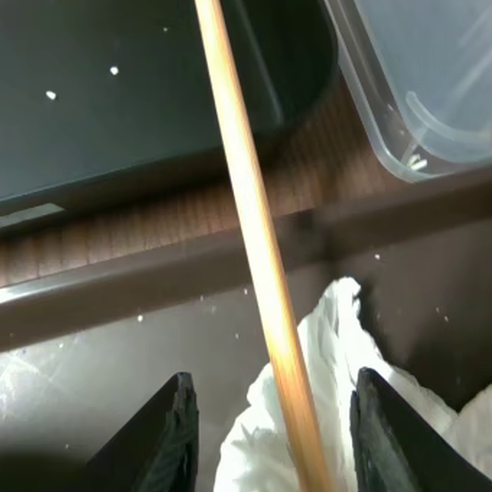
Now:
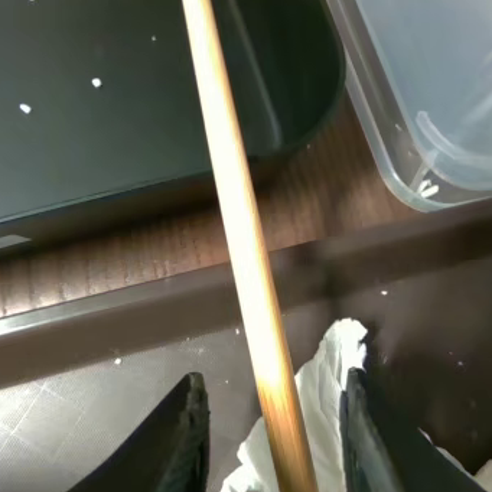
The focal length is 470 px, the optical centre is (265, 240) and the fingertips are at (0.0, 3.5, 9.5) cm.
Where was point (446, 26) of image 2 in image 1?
[428, 15]
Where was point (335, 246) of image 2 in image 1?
[333, 212]
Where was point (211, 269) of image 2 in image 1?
[221, 236]
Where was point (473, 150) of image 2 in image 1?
[457, 127]
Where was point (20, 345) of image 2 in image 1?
[54, 302]
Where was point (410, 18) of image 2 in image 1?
[398, 8]
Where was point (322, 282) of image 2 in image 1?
[322, 245]
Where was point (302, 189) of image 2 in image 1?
[302, 165]
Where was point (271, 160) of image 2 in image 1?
[274, 137]
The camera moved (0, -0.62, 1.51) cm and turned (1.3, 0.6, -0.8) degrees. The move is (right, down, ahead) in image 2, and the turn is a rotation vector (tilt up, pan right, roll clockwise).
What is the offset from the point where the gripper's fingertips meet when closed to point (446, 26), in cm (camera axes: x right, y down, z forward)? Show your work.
In image 1: (428, 15)
Lens distortion: small
Corrected for the turn = (428, 15) rotated by (-1.3, -0.6, 0.8) degrees = (424, 31)
Shift in x = 424 - 446 = -22 px
Pixels from centre = 424 - 265 = 159 px
Depth = (focal length * move right - pixels from centre * move ahead) / shift = (470 * 0 - 159 * 1.51) / (-22) = (0 - 240.09) / (-22) = -240.09 / (-22) = 10.9 cm
Right of the camera = (x - centre x) * depth / focal length = (446 - 265) * 10.9 / 470 = 4.2 cm
Down from the camera = (y - centre y) * depth / focal length = (26 - 240) * 10.9 / 470 = -5.0 cm
From the fingertips = (right, down, depth) - fingertips = (4.2, -5.0, 10.9) - (0.0, 3.5, 9.5) = (4.2, -8.5, 1.4) cm
If I closed now, would that point be between the fingertips? no
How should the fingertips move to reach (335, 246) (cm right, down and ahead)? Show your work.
In image 1: (333, 212)
Lens distortion: small
Corrected for the turn = (333, 212) rotated by (-1.3, -0.6, 0.8) degrees = (328, 224)
Shift in y = 224 - 246 = -22 px
Pixels from centre = 224 - 240 = -16 px
Depth = (focal length * move down - pixels from centre * move ahead) / shift = (470 * (-0.62) - (-16) * 1.51) / (-22) = (-291.4 - (-24.16)) / (-22) = -267.24 / (-22) = 12.1 cm
Right of the camera = (x - centre x) * depth / focal length = (335 - 265) * 12.1 / 470 = 1.8 cm
Down from the camera = (y - centre y) * depth / focal length = (246 - 240) * 12.1 / 470 = 0.2 cm
From the fingertips = (right, down, depth) - fingertips = (1.8, 0.2, 12.1) - (0.0, 3.5, 9.5) = (1.8, -3.3, 2.6) cm
If I closed now, would that point be between the fingertips? no
